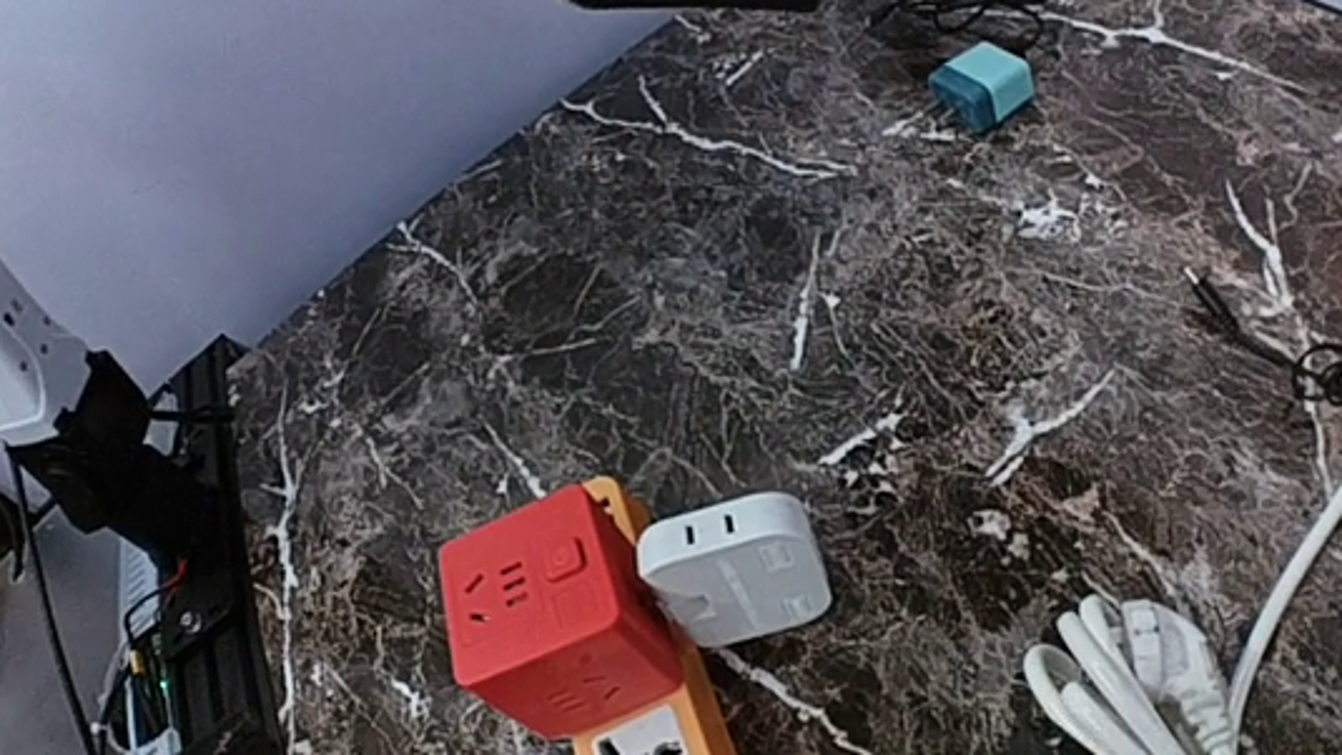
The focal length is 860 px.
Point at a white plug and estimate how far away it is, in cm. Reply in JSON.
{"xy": [738, 575], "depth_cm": 26.6}
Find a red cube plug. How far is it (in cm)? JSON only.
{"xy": [558, 633], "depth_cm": 25.1}
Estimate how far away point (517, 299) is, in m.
0.53
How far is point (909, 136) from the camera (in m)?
0.46
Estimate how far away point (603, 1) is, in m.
0.23
